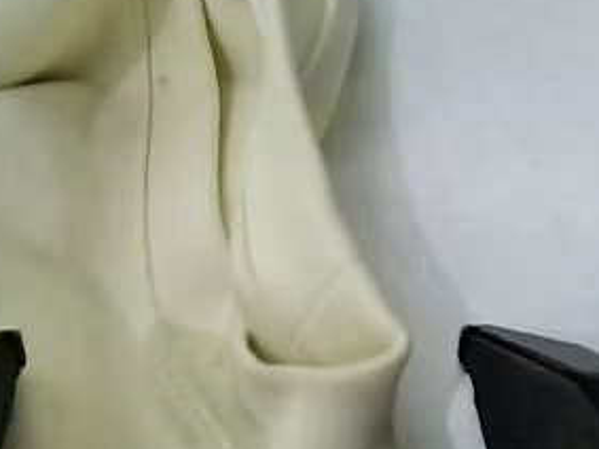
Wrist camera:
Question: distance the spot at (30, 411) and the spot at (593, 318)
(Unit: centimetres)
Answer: 8.6 cm

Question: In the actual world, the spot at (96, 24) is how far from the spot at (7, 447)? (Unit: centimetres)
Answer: 7.1 cm

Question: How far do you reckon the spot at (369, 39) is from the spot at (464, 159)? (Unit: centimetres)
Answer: 3.6 cm

